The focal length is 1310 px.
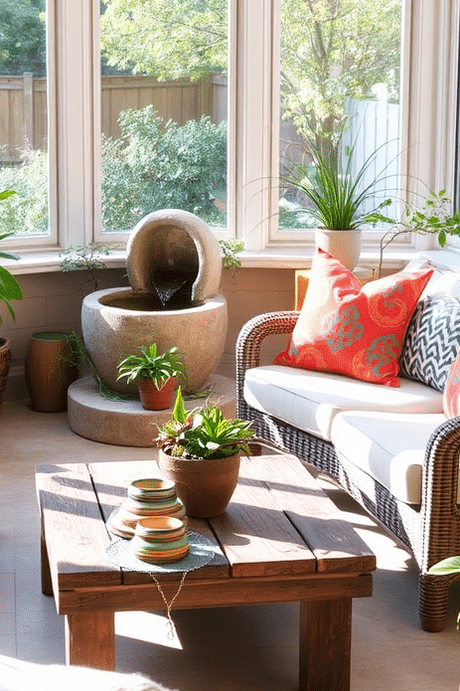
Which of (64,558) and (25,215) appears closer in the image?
(64,558)

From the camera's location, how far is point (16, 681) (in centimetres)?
236

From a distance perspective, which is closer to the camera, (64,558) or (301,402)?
(64,558)

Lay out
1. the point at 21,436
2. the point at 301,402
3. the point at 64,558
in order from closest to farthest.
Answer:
1. the point at 64,558
2. the point at 301,402
3. the point at 21,436

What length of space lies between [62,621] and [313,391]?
4.43ft

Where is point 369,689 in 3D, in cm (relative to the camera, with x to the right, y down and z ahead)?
(37, 92, 361)

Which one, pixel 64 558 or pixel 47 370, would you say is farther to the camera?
pixel 47 370

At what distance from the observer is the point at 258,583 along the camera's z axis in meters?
3.40

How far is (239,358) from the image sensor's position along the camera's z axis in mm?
5294

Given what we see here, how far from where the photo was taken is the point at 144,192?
6.45 meters

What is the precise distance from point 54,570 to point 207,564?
386 millimetres

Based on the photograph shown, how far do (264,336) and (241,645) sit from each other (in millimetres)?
1694

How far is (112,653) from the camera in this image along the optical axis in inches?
133

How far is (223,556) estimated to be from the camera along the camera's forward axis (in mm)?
3402

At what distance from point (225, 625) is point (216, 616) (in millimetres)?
69

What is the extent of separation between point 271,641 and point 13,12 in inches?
138

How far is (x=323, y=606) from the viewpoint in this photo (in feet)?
11.5

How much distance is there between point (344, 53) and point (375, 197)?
2.35 ft

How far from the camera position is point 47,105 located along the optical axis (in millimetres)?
6277

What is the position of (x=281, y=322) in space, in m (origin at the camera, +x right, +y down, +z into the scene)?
(0.21, -0.09, 5.28)

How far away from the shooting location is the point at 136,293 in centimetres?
610

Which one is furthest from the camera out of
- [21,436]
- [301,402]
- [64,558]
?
[21,436]

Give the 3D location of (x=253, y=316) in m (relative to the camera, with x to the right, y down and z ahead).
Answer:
(0.11, -0.14, 6.38)
